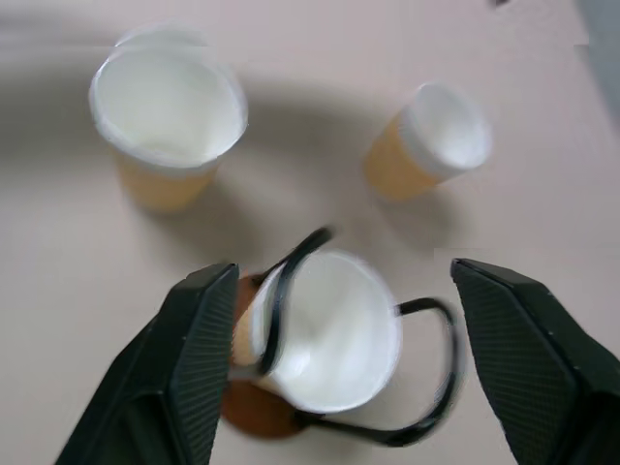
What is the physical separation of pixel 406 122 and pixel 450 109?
55mm

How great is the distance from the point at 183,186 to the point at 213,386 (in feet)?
0.525

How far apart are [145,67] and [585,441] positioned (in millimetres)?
232

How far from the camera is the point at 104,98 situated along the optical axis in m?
0.193

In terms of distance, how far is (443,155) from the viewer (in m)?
0.277

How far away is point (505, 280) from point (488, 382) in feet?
0.078

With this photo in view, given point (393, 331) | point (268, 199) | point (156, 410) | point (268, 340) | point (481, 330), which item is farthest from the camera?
point (268, 199)

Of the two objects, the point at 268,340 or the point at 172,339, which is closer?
the point at 172,339

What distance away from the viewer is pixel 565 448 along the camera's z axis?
62 millimetres

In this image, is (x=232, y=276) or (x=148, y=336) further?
(x=232, y=276)

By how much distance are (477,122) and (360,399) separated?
22.6 centimetres

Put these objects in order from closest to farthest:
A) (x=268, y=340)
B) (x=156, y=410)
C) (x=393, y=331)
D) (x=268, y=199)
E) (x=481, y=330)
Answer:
(x=156, y=410)
(x=481, y=330)
(x=268, y=340)
(x=393, y=331)
(x=268, y=199)

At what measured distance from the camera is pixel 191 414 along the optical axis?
66 mm

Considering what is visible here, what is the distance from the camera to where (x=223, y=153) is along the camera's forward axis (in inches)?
8.14

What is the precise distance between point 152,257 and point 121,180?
52 millimetres

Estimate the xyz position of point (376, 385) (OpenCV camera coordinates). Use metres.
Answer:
(0.037, 0.078, 0.195)

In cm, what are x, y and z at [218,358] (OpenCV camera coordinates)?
(-1.9, 2.7, 8.2)

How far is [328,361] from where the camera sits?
0.717 feet

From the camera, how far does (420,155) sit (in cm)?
27.6

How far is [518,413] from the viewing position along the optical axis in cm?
7.2

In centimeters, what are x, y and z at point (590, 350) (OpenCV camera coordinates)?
(4.8, 2.0, 6.3)

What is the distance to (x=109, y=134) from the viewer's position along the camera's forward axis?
185 mm
